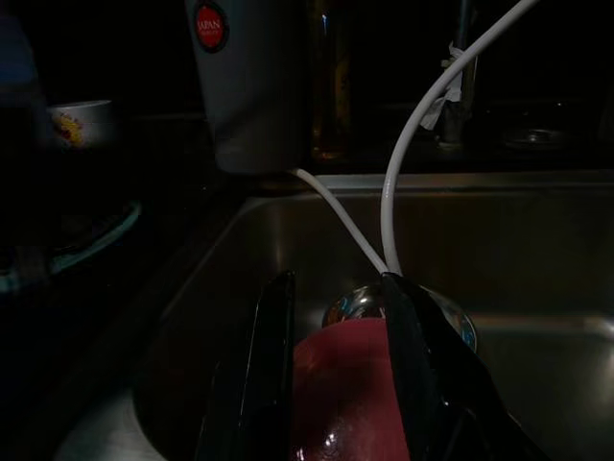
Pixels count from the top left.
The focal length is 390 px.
What's the depth of point column 309, row 266 in this frame (cm)? ~47.4 cm
what is distance of point column 405, row 382 to the camera
Report lengths in cm. ~8.2 cm
What is the distance between the camera and point column 229, row 40 (cm)? ~39.6 cm
How far from point column 229, row 40 is point column 405, row 382 (cm)? ~39.9 cm
How far away does point column 339, row 224 sit from the point where this was shot (cm)? ~45.9 cm
Checking: how far is point column 234, row 254 from my camera right now (cm)? ~39.6 cm
Give the depth of point column 465, row 176 relative to the camera. Report lengths in cm. ~45.0 cm
